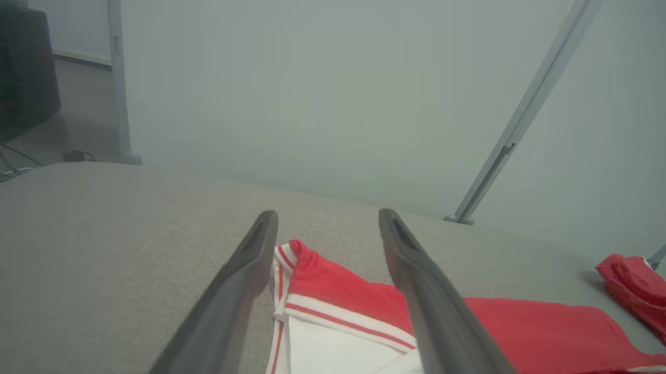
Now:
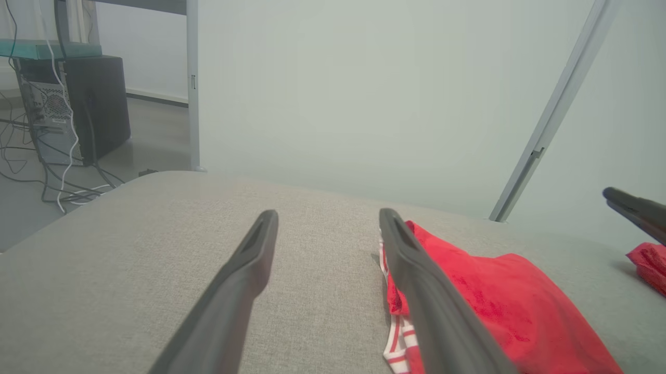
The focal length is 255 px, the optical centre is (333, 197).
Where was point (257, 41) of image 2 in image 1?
out of view
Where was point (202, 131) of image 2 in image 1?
[130, 108]
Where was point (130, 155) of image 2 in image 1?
[60, 130]
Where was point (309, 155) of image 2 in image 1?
[265, 142]
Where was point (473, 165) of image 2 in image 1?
[443, 160]
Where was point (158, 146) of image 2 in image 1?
[96, 120]
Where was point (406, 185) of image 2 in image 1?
[373, 178]
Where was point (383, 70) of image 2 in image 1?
[351, 47]
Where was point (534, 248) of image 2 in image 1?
[506, 261]
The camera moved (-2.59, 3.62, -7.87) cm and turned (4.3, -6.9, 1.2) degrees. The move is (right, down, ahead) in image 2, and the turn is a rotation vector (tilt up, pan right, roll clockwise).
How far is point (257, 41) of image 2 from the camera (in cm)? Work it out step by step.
In image 1: out of view, so can't triangulate
Depth by eye: about 62.1 cm
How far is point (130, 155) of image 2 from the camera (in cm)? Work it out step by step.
In image 1: (60, 130)
Lens distortion: too large to triangulate
Depth by eye: about 148.3 cm
